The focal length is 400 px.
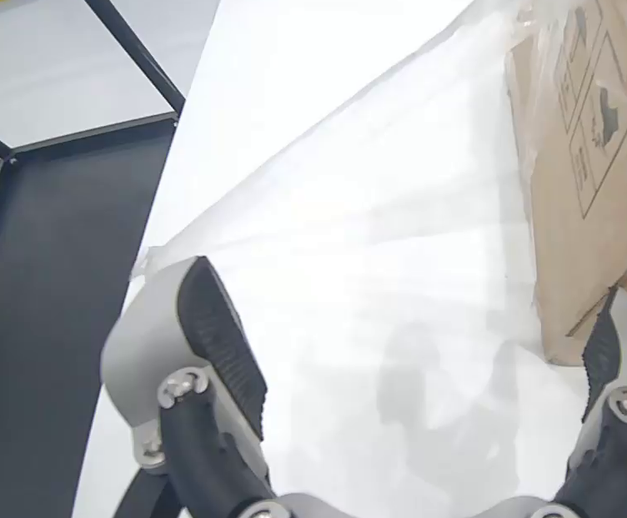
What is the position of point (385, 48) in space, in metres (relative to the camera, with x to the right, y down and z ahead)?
(0.060, -0.182, 0.340)

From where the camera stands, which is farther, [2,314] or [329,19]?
[2,314]

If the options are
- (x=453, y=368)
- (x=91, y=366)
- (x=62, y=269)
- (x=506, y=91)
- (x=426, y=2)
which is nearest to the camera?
(x=453, y=368)

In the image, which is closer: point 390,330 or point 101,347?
point 390,330

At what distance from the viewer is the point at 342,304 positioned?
25.1 centimetres

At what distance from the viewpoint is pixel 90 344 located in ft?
1.84

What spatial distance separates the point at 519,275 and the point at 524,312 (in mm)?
24

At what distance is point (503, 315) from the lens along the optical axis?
21.3 centimetres

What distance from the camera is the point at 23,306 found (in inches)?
24.66

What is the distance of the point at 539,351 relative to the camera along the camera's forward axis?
0.20 metres

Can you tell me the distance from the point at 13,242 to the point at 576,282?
30.76 inches

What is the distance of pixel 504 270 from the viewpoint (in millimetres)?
225

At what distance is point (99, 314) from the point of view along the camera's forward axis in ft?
1.90

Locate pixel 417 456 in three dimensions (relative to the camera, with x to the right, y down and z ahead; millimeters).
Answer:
(52, 103, 197)

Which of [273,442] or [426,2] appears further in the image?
[426,2]

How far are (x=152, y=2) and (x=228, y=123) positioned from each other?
174.8 centimetres

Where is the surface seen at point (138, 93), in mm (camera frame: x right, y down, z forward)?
(-570, -547, 1455)

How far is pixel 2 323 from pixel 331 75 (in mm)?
573

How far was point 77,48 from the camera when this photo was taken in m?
1.70

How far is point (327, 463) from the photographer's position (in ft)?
0.69

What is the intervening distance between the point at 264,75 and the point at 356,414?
29.5 cm

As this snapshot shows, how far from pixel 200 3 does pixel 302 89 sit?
158.4 centimetres

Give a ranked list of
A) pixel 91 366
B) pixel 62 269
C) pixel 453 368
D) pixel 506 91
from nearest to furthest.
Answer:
pixel 453 368, pixel 506 91, pixel 91 366, pixel 62 269
